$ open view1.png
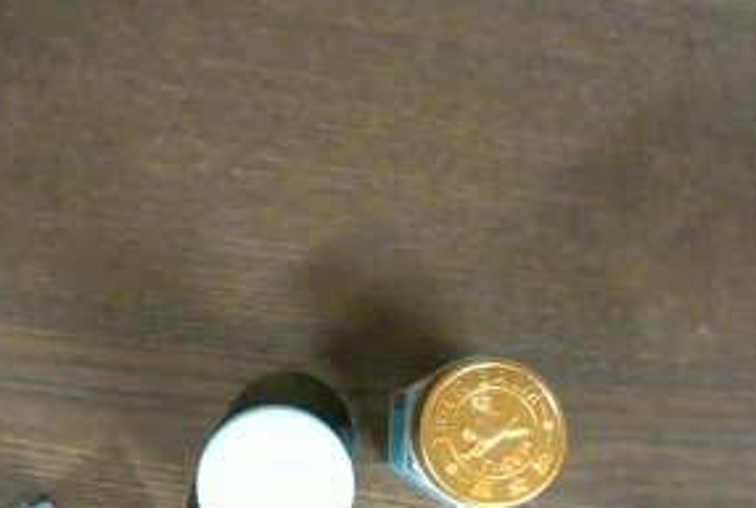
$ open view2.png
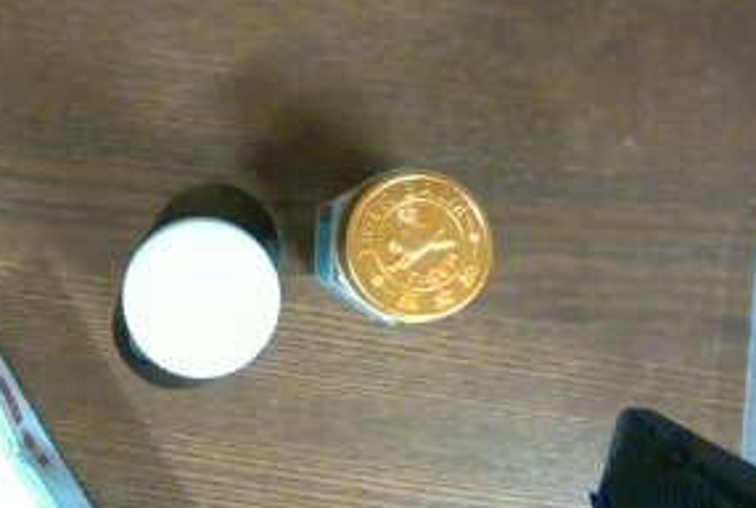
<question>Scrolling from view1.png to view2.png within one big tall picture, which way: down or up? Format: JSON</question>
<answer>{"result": "down"}</answer>
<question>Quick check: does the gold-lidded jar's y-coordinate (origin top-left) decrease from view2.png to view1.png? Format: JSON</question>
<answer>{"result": "no"}</answer>
